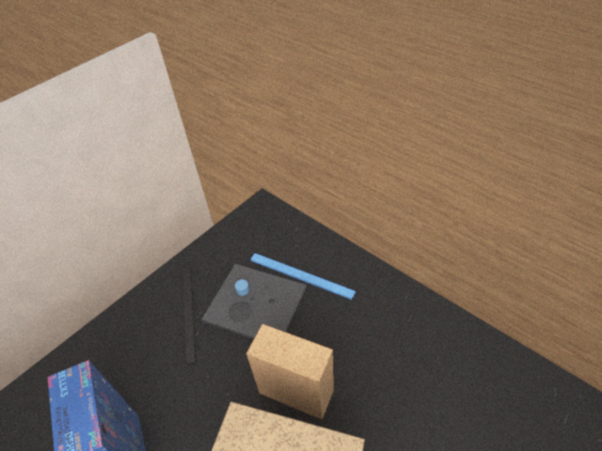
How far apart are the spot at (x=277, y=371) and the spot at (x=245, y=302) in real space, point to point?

approx. 236 millimetres

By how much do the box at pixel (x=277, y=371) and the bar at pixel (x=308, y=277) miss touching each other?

approx. 175 millimetres

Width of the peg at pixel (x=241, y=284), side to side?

approx. 24 millimetres

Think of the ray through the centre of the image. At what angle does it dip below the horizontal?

approx. 48°

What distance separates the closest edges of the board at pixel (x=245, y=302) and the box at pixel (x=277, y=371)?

approx. 35 millimetres

